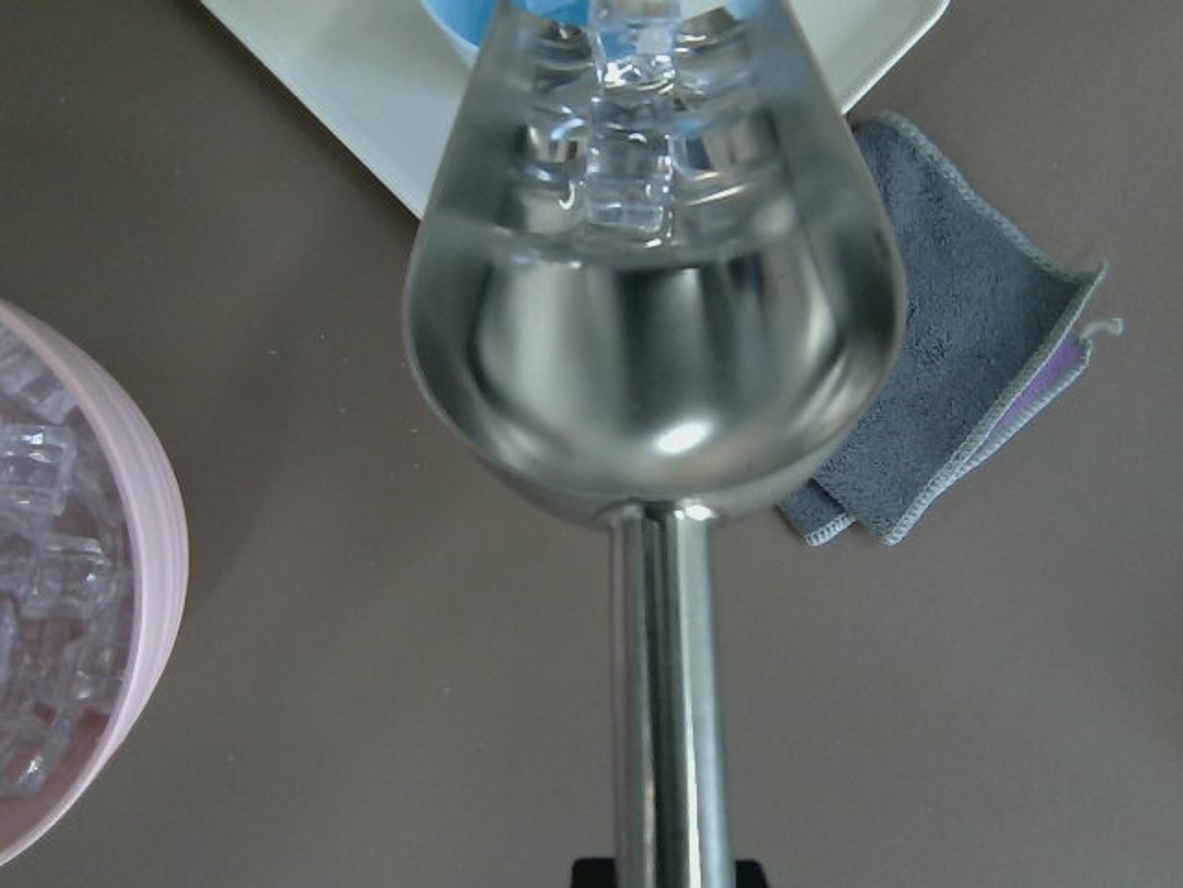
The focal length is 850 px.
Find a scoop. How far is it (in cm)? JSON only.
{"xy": [655, 383], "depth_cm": 11.7}
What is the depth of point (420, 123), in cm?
33.1
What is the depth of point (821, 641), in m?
0.34
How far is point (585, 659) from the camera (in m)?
0.34
